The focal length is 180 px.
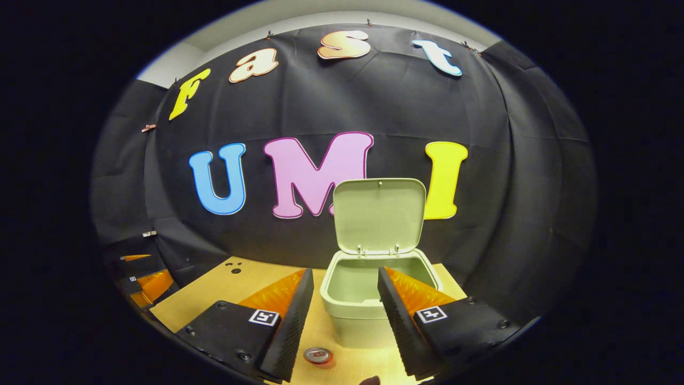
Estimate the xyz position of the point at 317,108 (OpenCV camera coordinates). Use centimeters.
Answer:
(-7.5, -31.7, 46.4)

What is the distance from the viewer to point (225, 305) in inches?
2.39

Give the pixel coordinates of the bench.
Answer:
(214, 299)

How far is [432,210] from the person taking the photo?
530 mm

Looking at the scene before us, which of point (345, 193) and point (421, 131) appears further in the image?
point (421, 131)

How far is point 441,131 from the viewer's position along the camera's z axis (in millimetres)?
442

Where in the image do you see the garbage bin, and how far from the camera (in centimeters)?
(368, 310), 20.6 centimeters

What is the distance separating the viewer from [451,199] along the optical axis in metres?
0.51

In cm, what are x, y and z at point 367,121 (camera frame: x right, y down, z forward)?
(7.8, -26.4, 46.4)

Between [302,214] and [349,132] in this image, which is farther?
[302,214]

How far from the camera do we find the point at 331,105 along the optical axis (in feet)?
1.50

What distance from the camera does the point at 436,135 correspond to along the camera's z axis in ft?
1.47

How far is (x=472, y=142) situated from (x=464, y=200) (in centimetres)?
23.9

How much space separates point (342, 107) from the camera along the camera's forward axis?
18.04 inches

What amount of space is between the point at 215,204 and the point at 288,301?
683mm

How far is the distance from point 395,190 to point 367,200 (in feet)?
0.20

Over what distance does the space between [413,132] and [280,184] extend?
466 millimetres

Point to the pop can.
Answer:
[318, 355]

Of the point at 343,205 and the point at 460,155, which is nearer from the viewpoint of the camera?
the point at 343,205

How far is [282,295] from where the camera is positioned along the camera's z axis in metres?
0.09
